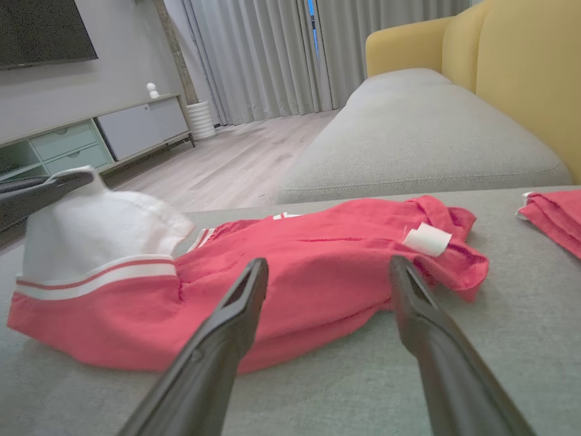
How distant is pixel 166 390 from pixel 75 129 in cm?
251.2

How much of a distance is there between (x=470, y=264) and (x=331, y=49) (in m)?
3.673

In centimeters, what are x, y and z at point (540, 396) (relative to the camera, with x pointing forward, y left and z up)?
(13.0, -12.8, -9.1)

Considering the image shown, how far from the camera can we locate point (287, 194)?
61.7 cm

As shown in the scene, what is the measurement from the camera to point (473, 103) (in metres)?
0.859

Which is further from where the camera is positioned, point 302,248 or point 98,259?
point 98,259

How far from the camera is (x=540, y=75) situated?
2.053 feet

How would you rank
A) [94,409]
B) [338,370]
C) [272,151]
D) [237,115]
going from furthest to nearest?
[237,115]
[272,151]
[94,409]
[338,370]

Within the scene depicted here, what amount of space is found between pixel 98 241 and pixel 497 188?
553 millimetres

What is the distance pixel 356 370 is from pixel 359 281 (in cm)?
5.3

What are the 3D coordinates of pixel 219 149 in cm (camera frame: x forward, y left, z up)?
(283.4, 62.7, 61.4)

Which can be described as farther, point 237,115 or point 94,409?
point 237,115

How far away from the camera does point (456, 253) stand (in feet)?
0.671

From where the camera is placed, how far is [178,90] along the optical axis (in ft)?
11.333

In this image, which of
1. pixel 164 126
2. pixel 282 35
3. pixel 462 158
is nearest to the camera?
pixel 462 158

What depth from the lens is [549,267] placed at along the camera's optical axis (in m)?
0.202

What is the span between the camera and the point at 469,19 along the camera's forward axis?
1343mm

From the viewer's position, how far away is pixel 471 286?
17.4cm

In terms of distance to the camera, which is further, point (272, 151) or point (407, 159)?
point (272, 151)

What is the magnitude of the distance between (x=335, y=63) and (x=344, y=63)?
0.095 m

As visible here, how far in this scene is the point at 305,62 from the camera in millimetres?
3467

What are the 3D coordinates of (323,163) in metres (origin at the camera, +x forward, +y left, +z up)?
(0.636, -0.070, 0.114)
